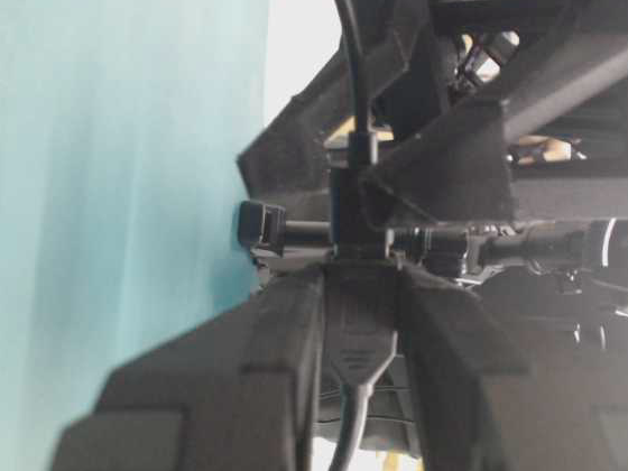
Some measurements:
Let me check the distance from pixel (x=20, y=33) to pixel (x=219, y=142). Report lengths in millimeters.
around 203 millimeters
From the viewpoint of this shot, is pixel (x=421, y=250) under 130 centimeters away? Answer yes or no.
yes
